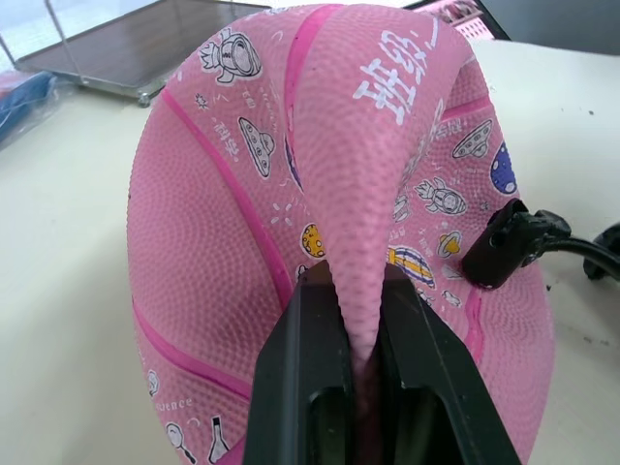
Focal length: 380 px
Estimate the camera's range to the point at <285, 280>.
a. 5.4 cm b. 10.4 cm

b.

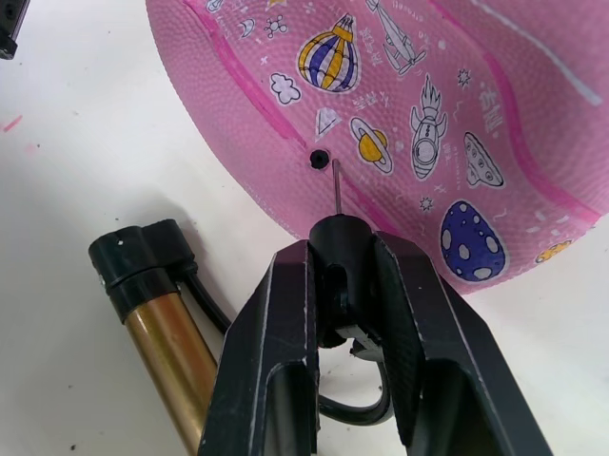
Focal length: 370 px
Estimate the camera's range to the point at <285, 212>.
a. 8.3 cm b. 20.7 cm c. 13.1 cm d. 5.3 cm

c.

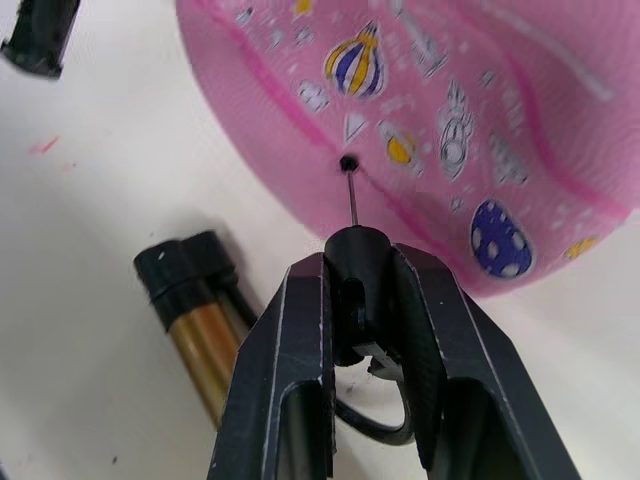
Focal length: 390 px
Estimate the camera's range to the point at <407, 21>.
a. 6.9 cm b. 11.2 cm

b.

